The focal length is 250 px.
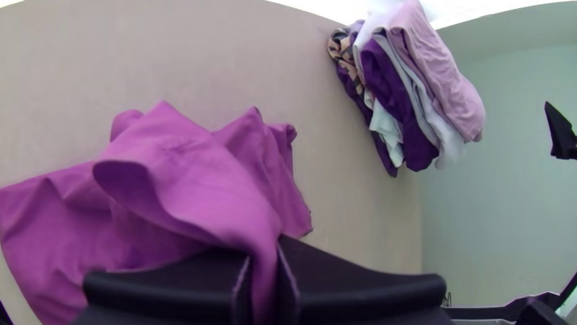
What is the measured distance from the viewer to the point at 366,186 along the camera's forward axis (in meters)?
0.476

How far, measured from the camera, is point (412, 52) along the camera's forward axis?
32.9 centimetres

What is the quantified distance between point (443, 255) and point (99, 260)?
151.9 cm

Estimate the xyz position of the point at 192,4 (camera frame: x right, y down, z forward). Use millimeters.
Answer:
(-123, -216, 275)

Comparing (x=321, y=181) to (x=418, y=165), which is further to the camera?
(x=418, y=165)

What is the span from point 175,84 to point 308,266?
0.263m

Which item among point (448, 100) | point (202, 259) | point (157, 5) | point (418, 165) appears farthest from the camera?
point (418, 165)

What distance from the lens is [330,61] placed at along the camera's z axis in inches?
17.45

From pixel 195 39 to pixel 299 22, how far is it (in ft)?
0.690

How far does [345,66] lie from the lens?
434 mm

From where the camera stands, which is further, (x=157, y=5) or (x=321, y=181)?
(x=321, y=181)

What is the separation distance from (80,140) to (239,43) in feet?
0.782

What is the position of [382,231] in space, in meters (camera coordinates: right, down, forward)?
(0.205, 0.146, 0.505)

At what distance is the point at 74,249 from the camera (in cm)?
16.1

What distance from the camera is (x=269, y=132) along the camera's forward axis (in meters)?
0.294

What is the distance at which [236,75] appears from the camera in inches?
12.22

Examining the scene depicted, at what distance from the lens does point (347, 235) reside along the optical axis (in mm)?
425
